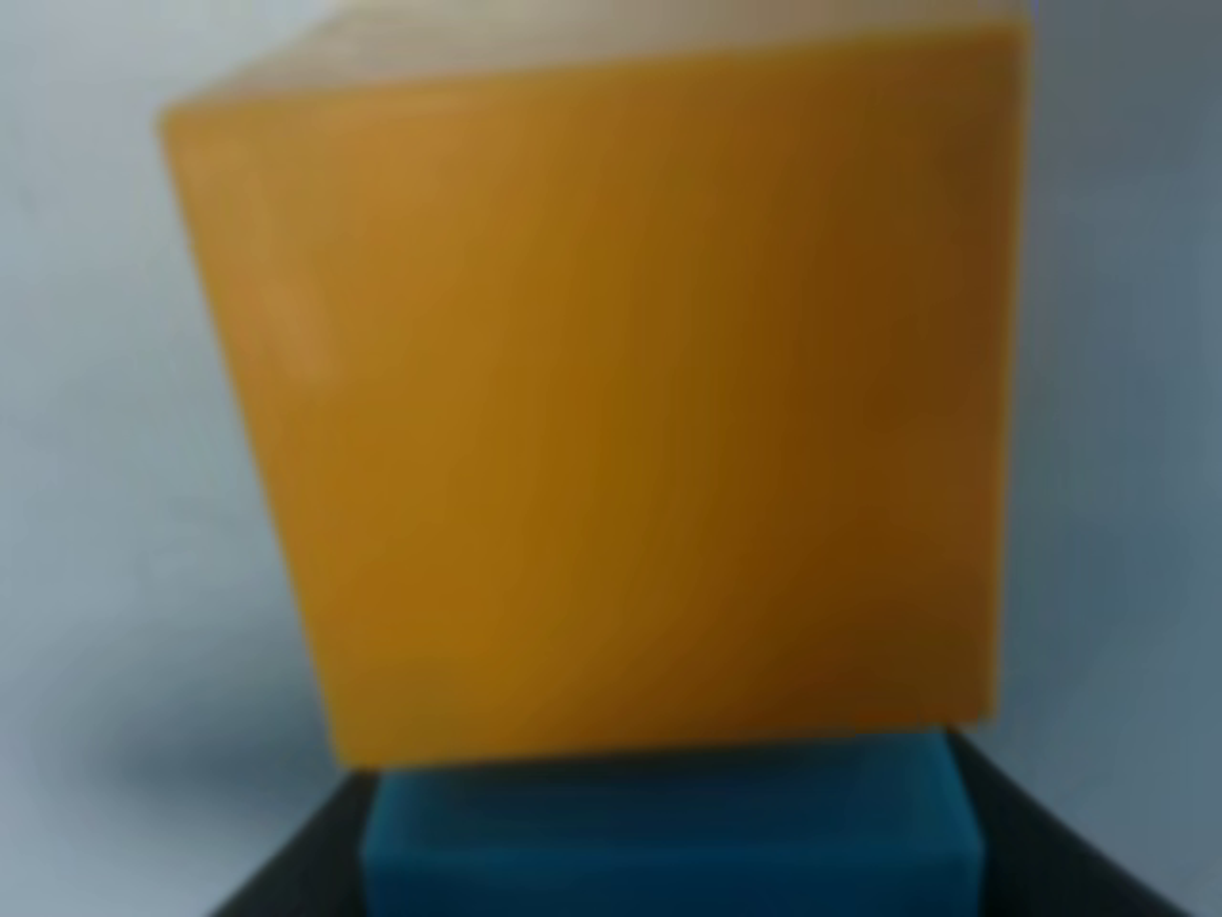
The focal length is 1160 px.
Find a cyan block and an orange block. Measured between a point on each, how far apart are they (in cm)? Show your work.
Cyan block: pixel (829, 830), depth ≈ 8.8 cm
Orange block: pixel (613, 300), depth ≈ 6.3 cm
Gap across the image ≈ 4.0 cm
Depth gap = 8.8 - 6.3 = 2.5 cm
Straight-line distance = √(gap across the image² + depth gap²) = √(4.0² + 2.5²) = 4.7 cm
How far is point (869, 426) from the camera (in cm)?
6.7
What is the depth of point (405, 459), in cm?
6.7
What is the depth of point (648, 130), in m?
0.058
